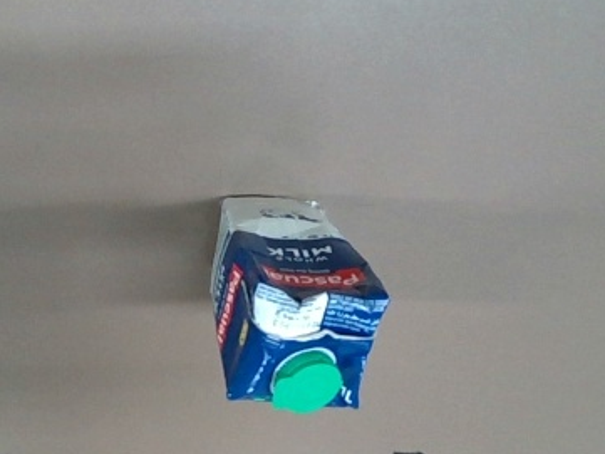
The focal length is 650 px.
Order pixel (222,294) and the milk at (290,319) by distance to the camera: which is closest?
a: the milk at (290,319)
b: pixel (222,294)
a
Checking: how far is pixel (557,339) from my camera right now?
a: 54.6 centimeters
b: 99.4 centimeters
a
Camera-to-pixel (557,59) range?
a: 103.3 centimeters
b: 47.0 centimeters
b
